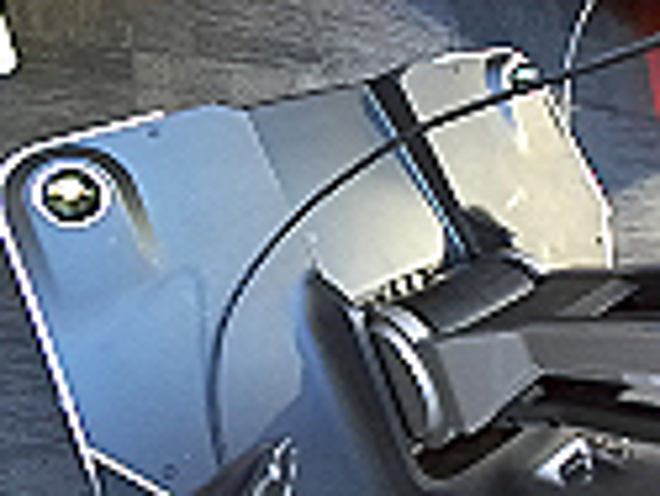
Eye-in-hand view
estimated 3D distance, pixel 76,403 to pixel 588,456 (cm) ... 50
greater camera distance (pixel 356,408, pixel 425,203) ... pixel 425,203
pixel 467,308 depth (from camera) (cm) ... 39
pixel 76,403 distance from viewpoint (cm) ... 35
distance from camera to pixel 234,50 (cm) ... 77
